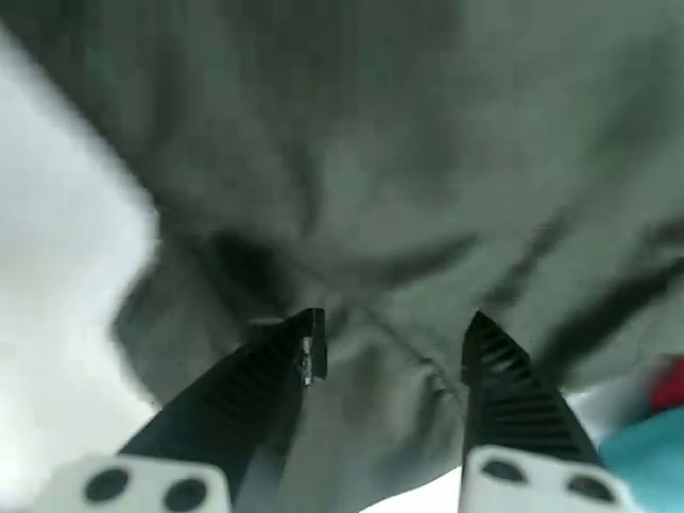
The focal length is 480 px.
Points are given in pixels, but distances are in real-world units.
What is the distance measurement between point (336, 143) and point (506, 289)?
0.08 m

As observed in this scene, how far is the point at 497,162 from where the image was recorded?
150mm

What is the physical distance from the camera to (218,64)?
136 millimetres

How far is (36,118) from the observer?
0.14 m

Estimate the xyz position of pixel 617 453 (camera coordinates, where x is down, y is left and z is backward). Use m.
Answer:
(0.069, -0.093, -0.169)

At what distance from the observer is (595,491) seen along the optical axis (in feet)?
0.24

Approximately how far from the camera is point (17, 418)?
172 mm

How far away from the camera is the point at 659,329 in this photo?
0.17 metres

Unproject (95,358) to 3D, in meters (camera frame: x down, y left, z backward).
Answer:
(0.035, 0.088, -0.166)

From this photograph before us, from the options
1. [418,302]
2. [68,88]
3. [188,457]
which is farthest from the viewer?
[418,302]

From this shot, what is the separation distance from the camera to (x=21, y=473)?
0.18 meters

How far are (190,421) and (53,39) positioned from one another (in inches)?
4.41

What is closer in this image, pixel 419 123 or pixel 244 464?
pixel 244 464

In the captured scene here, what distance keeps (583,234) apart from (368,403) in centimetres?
9.5

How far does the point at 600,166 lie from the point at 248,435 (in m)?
0.13

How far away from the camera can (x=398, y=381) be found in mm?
176

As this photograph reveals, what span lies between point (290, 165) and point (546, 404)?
0.10 m

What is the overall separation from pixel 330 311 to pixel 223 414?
0.08m

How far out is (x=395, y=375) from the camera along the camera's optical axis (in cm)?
17.5

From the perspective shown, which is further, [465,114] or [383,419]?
[383,419]

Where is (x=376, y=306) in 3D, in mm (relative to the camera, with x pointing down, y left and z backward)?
(17, -9, -165)

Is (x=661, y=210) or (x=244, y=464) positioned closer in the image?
(x=244, y=464)

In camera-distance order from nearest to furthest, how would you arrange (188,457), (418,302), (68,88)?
(188,457)
(68,88)
(418,302)
